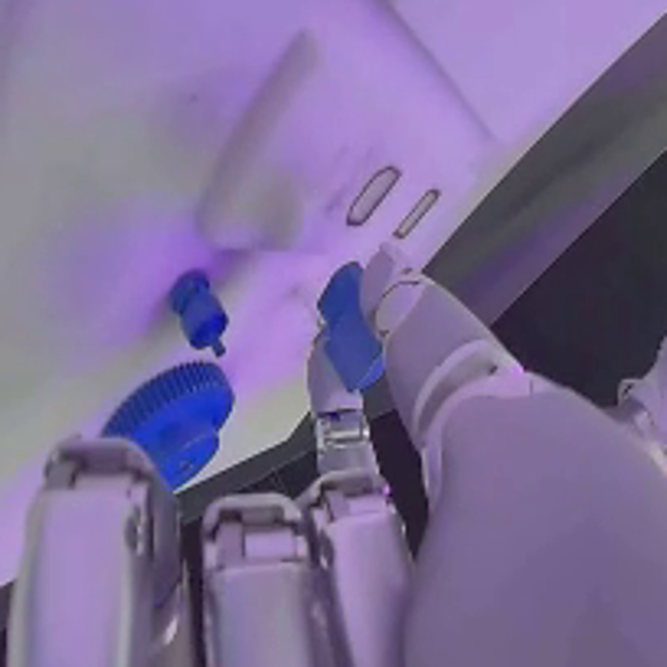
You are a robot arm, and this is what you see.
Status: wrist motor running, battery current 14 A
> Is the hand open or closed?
Closed on a blue part
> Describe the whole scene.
A robotic hand with jointed, pale fingers pinches a blue part between its thumb and a finger. Two more blue parts, one of them a toothed wheel, rest on a pale surface under purple-tinted light. Darker areas show beyond the edge of the surface.
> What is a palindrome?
A palindrome is a word or phrase that reads the same forwards and backwards.
> Based on this photo, what's the distance between the spot near [197, 305] and the spot at [449, 188] in inches? Leave out the unit.
4.7
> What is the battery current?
14 A
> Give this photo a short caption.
Robot hand gripping a blue part
> how far is the spot at [67, 407] from the spot near [171, 420] in real life
I need it in inches. Leave out the unit.
1.6
